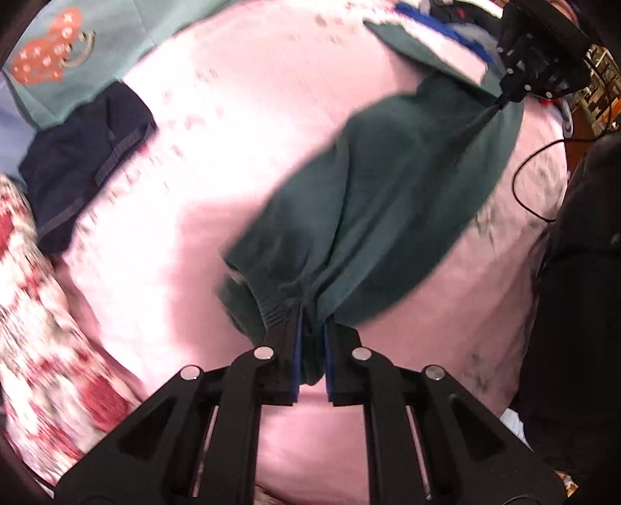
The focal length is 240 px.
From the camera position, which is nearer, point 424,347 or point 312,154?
point 424,347

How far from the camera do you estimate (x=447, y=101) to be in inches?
9.93

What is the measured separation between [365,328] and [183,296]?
0.565 feet

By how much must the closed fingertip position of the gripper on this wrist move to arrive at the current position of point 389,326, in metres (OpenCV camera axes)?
(0.071, 0.036, 0.067)

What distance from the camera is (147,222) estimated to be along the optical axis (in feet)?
0.723

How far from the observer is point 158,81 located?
0.873ft

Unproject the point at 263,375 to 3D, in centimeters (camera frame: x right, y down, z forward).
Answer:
(-1.6, 4.3, 7.0)

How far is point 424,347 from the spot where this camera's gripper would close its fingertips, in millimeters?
134

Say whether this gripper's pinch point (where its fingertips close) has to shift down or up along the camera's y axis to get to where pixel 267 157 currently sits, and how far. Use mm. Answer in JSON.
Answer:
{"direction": "up", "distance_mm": 131}

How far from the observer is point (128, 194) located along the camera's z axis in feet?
0.740

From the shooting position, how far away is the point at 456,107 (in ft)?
0.809

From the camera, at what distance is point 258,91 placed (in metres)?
0.267

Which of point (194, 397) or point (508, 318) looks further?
point (508, 318)

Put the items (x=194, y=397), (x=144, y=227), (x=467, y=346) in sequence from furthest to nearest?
1. (x=144, y=227)
2. (x=467, y=346)
3. (x=194, y=397)

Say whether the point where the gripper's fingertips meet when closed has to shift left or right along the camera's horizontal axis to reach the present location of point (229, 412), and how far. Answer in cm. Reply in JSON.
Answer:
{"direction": "left", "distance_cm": 2.1}

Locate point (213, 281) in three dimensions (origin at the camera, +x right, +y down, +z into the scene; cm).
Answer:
(-9.0, 3.1, 20.8)

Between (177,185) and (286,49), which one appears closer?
(177,185)

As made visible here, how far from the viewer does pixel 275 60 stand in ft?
0.933

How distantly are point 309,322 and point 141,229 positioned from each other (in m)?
0.222

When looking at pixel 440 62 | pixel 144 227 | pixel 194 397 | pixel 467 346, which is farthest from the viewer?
pixel 440 62

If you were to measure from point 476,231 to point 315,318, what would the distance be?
0.699 feet

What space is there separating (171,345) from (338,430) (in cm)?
17.8

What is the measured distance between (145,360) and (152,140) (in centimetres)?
27.1

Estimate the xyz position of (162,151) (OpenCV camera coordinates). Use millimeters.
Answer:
(-187, -120, 241)

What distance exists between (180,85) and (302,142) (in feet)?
0.781

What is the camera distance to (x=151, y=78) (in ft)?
0.866

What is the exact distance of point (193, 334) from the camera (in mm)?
195
